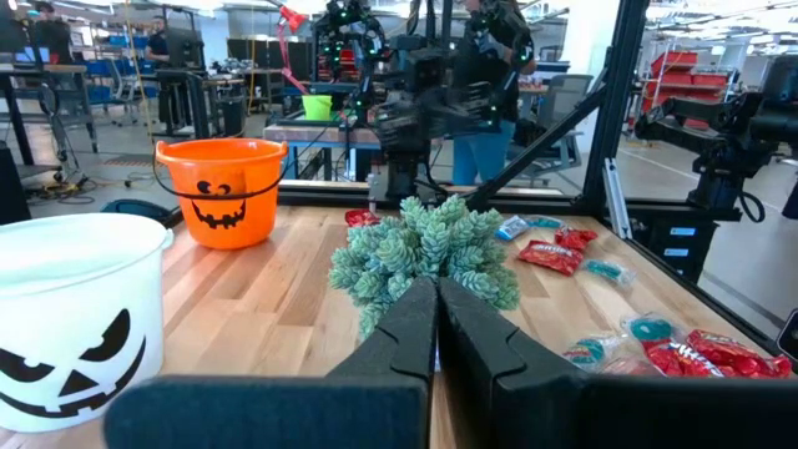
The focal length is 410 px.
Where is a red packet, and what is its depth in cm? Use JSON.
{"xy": [541, 253], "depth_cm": 58.3}
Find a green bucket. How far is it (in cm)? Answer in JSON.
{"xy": [317, 104], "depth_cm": 199.6}
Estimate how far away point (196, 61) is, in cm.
466.8
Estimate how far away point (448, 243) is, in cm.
30.3
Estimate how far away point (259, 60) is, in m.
4.92
